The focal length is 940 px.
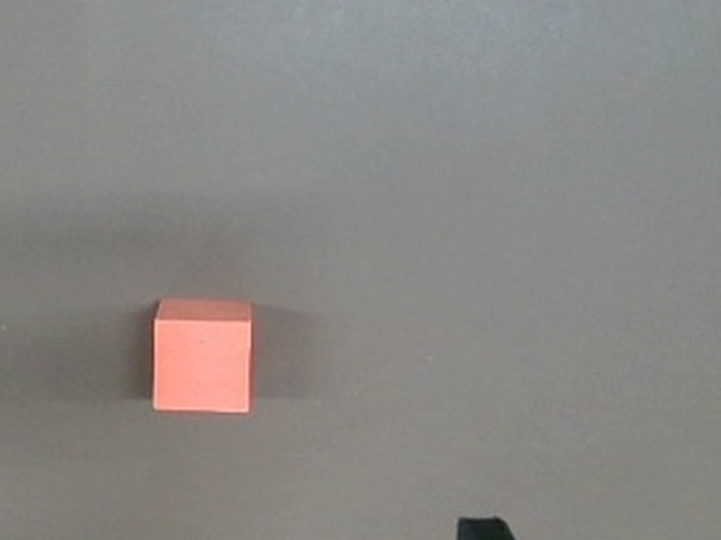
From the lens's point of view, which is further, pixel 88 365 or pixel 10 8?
pixel 88 365

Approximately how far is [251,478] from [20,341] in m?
0.19

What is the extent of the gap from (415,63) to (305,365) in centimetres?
22.2

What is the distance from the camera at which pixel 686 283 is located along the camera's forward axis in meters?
0.68

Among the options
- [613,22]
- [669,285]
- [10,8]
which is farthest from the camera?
[669,285]

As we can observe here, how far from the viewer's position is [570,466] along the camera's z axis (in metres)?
0.70

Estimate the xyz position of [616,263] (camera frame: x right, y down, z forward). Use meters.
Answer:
(0.175, -0.006, 0.675)

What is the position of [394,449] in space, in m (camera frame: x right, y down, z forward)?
(0.022, 0.127, 0.683)

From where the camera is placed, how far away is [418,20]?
624 millimetres

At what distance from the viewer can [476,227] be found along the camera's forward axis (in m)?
0.66

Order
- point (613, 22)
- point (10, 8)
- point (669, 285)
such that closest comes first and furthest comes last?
point (10, 8) < point (613, 22) < point (669, 285)

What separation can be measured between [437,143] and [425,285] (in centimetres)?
9.9

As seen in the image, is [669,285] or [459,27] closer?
[459,27]

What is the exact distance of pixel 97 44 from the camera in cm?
59.9

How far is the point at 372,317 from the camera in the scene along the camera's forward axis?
66.2cm

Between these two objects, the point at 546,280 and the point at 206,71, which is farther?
the point at 546,280

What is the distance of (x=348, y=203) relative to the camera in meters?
0.64

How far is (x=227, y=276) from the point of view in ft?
2.11

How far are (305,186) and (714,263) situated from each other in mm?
291

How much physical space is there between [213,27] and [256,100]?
0.185ft

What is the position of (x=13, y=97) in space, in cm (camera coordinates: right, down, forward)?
(-23.3, -11.6, 59.9)

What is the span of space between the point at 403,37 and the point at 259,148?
122 mm

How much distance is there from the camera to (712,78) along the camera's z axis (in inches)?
25.86
